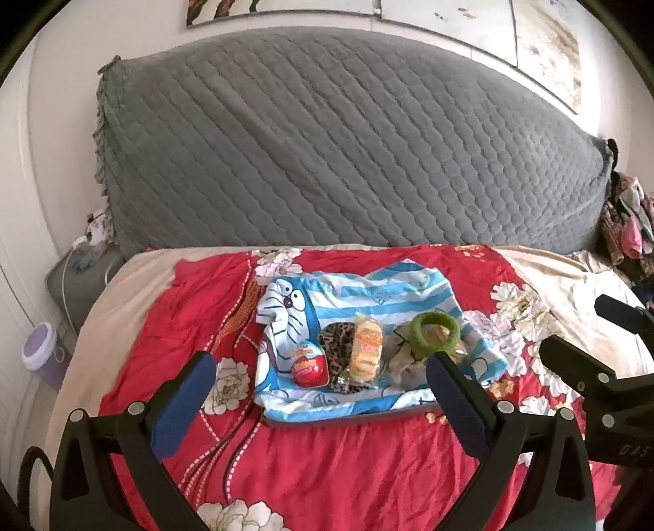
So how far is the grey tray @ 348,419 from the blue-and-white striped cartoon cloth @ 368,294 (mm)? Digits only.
217
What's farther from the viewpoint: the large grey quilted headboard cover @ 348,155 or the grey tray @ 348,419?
large grey quilted headboard cover
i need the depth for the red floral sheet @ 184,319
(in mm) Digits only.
383
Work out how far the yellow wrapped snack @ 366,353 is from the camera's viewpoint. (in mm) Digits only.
302
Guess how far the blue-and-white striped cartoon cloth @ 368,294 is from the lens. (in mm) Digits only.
421
